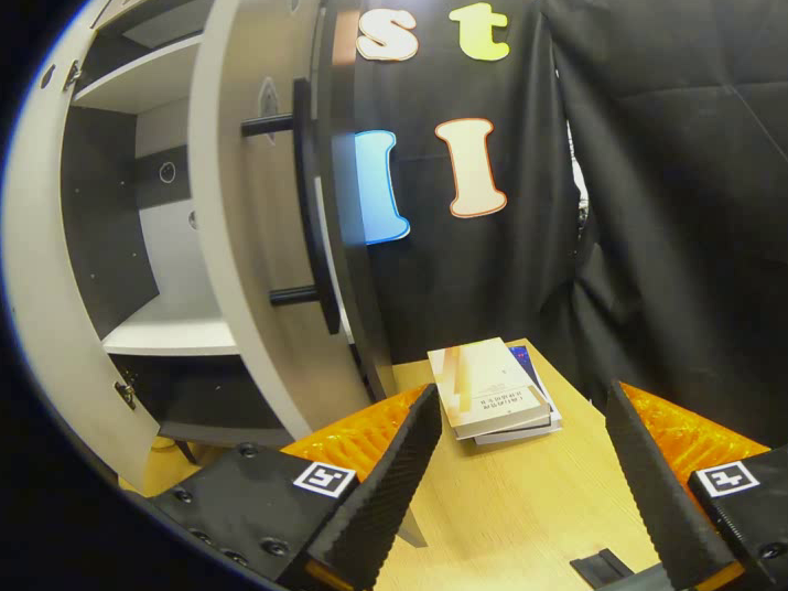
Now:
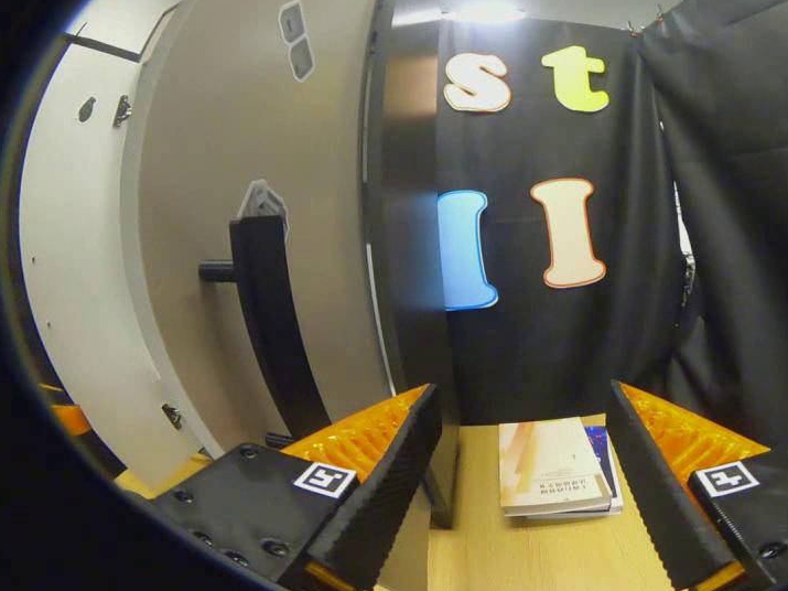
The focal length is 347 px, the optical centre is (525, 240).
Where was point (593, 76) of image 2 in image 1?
[496, 30]
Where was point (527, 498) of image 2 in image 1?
[472, 416]
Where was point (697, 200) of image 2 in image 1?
[590, 138]
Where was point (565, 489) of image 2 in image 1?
[505, 402]
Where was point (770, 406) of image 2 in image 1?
[671, 319]
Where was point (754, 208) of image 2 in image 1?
[640, 142]
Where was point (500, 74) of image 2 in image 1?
[410, 27]
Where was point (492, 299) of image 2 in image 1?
[405, 230]
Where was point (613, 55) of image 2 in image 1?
[516, 12]
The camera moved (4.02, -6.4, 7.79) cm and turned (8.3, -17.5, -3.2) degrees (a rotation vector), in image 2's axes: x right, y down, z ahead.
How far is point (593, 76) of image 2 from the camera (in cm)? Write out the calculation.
Same point in image 1: (496, 30)
Lens distortion: too large to triangulate
Depth by eye ≈ 92.6 cm
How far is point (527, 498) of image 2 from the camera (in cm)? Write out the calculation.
Same point in image 1: (472, 416)
Lens distortion: too large to triangulate
Depth by eye ≈ 42.9 cm
